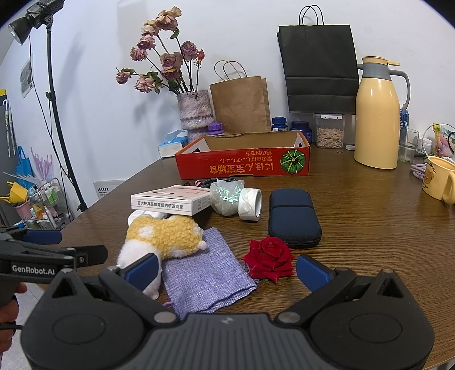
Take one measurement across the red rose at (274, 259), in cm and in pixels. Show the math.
Real size ≈ 5.3 cm
Opposite edges: (246, 254), (291, 263)
Apparent size = sqrt((291 - 246)^2 + (263 - 254)^2) = 46 px
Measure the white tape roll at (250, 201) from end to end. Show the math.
Real size ≈ 4.9 cm
Opposite edges: (249, 220), (250, 188)
Apparent size = sqrt((250 - 249)^2 + (220 - 188)^2) = 32 px
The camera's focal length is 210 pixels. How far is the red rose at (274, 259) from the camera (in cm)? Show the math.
Distance = focal length * real size / apparent size = 210 * 5.3 / 46 = 24.2 cm
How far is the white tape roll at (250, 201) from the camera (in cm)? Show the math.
Distance = focal length * real size / apparent size = 210 * 4.9 / 32 = 32.2 cm
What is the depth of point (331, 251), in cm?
25.5
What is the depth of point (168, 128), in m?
0.936
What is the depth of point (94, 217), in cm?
43.9
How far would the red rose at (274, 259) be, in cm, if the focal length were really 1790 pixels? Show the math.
Distance = focal length * real size / apparent size = 1790 * 5.3 / 46 = 206.2 cm
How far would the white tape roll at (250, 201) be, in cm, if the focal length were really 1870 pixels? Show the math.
Distance = focal length * real size / apparent size = 1870 * 4.9 / 32 = 286.3 cm
